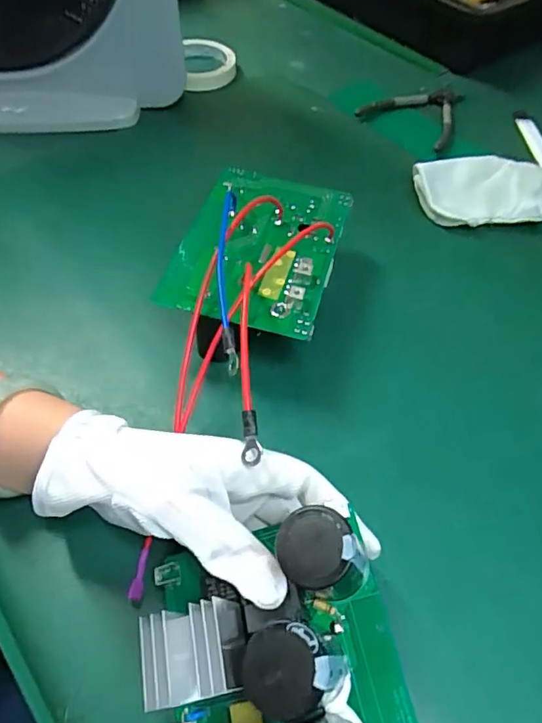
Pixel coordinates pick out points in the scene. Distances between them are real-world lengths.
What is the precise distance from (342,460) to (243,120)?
45.1 cm

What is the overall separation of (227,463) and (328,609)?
8.7cm

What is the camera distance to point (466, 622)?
29.2 cm

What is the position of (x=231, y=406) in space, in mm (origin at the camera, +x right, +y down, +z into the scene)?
(-28, 33, 374)

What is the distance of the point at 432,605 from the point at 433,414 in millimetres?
126

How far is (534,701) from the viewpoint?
0.269 m

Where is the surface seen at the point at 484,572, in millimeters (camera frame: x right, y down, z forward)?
(130, 128, 305)

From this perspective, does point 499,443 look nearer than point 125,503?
No

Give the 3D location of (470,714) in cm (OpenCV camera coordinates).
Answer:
(10.8, 19.0, 26.8)

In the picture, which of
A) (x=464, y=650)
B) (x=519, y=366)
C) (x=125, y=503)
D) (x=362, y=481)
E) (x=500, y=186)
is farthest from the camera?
(x=500, y=186)

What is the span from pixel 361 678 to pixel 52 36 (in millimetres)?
641

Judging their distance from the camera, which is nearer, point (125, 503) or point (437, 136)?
point (125, 503)

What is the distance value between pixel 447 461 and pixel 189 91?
507 mm

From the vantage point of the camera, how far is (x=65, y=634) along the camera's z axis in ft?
0.929

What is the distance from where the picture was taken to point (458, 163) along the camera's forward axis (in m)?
0.508

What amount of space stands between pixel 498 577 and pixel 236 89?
59.1 centimetres

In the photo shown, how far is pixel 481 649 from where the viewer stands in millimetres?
285

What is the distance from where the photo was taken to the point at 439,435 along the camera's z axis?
354 mm

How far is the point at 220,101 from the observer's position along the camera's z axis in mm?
619

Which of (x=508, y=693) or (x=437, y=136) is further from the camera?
(x=437, y=136)

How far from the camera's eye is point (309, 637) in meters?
0.201

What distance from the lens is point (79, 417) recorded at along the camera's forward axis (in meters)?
0.280

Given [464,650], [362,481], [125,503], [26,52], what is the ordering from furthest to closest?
[26,52]
[362,481]
[464,650]
[125,503]
